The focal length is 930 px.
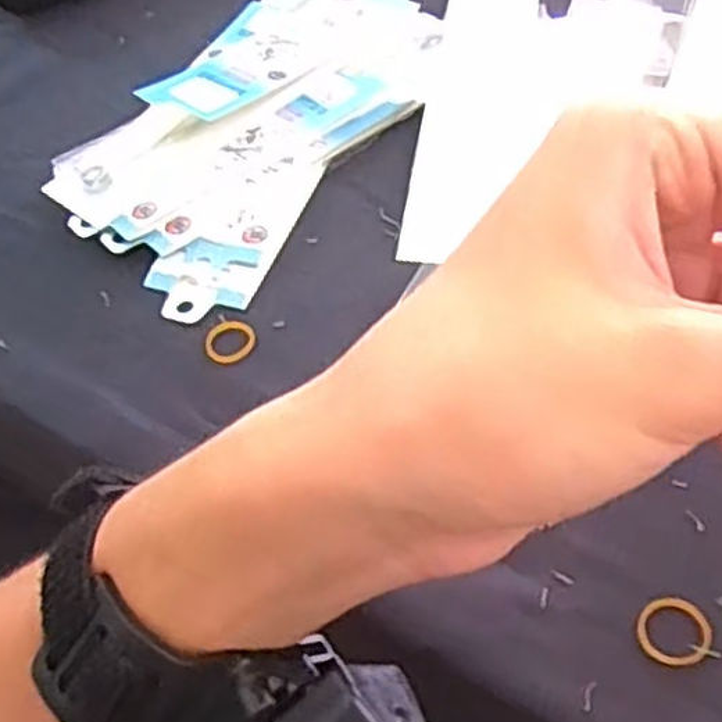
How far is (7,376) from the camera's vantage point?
36.4 centimetres

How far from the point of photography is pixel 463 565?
0.681 ft

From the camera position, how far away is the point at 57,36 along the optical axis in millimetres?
519

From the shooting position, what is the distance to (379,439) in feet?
0.579

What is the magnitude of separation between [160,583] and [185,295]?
0.194 m

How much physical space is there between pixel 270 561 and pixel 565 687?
0.123 meters

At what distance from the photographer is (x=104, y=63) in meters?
0.503

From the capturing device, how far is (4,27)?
0.523 metres

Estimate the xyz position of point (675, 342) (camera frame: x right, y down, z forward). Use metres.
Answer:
(0.055, -0.003, 0.163)

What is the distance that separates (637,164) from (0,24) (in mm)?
453

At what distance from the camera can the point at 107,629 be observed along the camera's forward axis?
217mm

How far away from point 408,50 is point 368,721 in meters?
0.344

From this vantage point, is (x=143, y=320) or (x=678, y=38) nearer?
(x=143, y=320)

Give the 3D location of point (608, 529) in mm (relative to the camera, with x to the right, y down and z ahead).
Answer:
(81, 55, 309)

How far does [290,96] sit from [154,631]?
299 millimetres

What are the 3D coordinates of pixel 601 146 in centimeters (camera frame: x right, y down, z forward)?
(4.8, -4.3, 18.6)

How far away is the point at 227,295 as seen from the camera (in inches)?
15.29

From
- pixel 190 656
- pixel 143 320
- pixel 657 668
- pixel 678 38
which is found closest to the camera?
pixel 190 656

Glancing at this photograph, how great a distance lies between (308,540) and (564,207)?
8.6 centimetres

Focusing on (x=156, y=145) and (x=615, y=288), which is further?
(x=156, y=145)

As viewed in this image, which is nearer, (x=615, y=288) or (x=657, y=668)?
(x=615, y=288)

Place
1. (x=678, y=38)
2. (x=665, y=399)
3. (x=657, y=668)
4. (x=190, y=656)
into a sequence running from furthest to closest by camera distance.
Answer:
(x=678, y=38) → (x=657, y=668) → (x=190, y=656) → (x=665, y=399)

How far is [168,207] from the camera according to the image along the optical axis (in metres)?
0.410
